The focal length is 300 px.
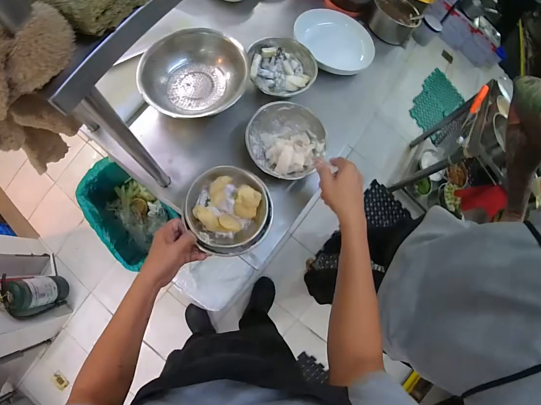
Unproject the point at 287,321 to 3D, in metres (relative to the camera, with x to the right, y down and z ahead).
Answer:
(0.099, 0.564, 1.364)

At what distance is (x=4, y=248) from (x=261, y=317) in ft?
4.016

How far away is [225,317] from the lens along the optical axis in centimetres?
132.5

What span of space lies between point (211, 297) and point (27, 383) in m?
1.266

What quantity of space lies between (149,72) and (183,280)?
2.418ft

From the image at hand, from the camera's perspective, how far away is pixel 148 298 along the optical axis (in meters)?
0.458

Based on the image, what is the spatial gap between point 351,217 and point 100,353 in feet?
1.516

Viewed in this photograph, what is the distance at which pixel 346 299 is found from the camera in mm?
454

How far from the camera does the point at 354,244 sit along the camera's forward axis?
479 mm

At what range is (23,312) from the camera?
86.5 centimetres

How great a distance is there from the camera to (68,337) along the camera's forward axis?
46.23 inches

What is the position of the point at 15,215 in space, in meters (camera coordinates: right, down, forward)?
(-1.357, 0.064, 1.191)

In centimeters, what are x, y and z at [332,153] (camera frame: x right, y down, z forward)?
(32.6, -25.2, 152.9)

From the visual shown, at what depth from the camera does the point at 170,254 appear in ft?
1.632

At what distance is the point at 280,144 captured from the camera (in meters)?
0.631

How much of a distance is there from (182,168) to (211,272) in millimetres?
529

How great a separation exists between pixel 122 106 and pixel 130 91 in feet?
0.150

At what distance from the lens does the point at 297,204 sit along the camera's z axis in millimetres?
683
